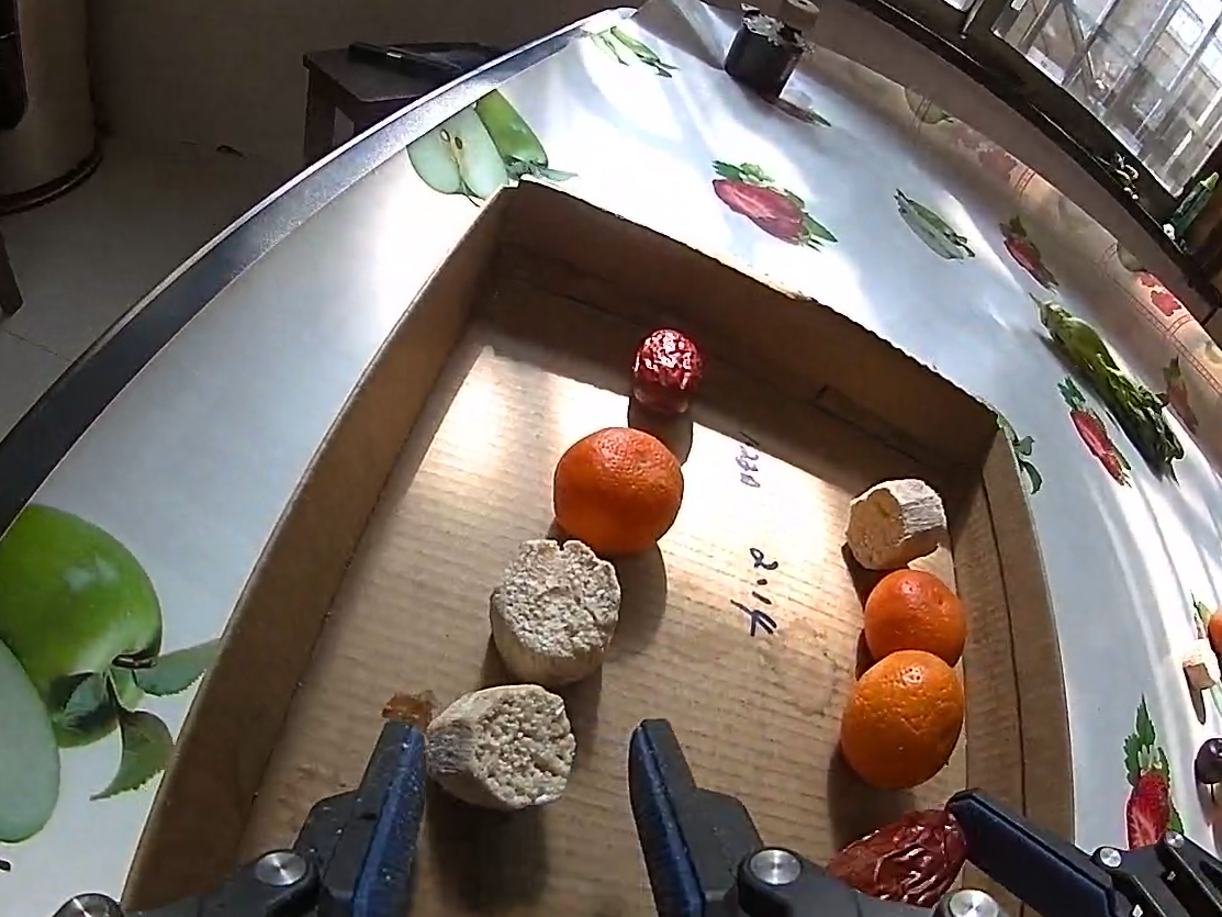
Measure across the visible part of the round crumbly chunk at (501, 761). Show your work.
True span ~ 2.3 cm
Edges: (492, 688), (508, 810)
Span in the image = sqrt((508 - 492)**2 + (810 - 688)**2) = 123 px
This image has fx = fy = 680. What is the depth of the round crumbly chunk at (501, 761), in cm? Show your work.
Depth = focal length * true span / span in the image = 680 * 2.3 / 123 = 12.7 cm
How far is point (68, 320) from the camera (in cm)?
103.7
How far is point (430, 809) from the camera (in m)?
0.132
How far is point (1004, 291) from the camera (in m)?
0.380
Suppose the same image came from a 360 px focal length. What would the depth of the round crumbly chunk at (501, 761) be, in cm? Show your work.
Depth = focal length * true span / span in the image = 360 * 2.3 / 123 = 6.7 cm
